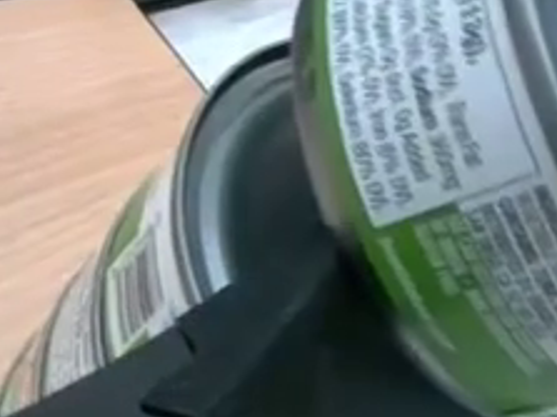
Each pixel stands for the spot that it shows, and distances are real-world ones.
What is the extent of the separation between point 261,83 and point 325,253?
0.041 m

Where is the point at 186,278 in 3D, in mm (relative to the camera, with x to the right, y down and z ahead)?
(-12, 9, 118)

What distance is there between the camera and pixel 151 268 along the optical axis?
0.129 m

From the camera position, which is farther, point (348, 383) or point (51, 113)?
point (51, 113)

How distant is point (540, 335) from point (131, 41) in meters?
0.232

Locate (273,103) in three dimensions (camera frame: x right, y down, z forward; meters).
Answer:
(0.000, -0.016, 0.125)

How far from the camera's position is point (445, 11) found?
8.4 centimetres

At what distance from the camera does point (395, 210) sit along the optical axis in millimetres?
90

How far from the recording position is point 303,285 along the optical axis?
8.6cm

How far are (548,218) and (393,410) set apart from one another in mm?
41

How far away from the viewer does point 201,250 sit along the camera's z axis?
0.117m

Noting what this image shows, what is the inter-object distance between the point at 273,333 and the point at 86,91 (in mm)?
213

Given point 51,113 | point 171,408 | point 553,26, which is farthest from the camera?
point 51,113

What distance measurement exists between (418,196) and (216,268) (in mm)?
37

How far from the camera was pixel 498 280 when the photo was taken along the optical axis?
3.45 inches

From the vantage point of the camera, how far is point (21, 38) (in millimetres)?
275

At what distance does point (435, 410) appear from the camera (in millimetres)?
113

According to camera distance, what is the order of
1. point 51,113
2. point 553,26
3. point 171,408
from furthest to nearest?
point 51,113
point 553,26
point 171,408

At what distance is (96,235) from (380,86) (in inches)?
6.88

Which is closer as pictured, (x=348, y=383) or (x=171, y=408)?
(x=171, y=408)

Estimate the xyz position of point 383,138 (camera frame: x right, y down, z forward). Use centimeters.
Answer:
(1.2, -0.8, 8.9)

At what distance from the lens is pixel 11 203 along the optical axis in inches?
9.65
